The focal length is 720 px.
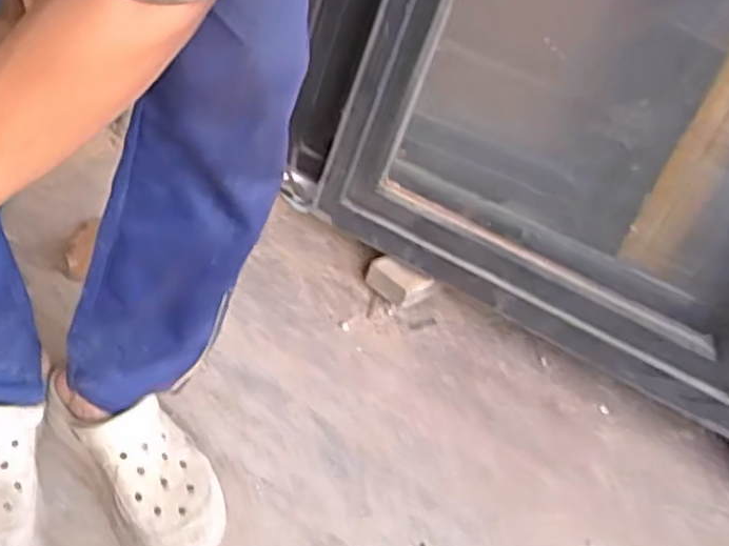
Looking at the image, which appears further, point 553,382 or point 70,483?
point 553,382

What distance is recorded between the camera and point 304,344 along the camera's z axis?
99.7 cm

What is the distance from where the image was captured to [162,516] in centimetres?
68.6

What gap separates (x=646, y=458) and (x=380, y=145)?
0.521 m

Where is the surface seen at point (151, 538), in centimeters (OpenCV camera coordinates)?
(-20.6, 25.4, 67.7)

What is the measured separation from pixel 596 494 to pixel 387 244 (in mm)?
408

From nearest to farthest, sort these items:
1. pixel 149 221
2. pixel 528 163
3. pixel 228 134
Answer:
pixel 228 134 → pixel 149 221 → pixel 528 163

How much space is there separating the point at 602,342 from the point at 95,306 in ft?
2.098

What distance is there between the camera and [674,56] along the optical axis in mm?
1049

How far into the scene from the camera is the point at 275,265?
1.096 metres

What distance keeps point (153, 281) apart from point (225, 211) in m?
0.111

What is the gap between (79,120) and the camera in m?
0.318

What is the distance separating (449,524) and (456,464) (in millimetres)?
87

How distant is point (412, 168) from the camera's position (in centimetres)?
108.2

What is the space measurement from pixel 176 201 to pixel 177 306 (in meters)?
0.111

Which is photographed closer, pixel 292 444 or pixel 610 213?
pixel 292 444

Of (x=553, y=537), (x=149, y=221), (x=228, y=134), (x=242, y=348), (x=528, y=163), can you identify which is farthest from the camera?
(x=528, y=163)

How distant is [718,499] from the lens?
0.989m

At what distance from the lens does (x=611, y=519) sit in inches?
36.13

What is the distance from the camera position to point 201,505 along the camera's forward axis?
714mm

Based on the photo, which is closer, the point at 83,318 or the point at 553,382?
the point at 83,318

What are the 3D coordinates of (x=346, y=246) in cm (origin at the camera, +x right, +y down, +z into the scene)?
(-3.8, -4.3, 117.3)

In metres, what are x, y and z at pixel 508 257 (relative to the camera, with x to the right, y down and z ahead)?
(0.180, -0.023, 1.035)
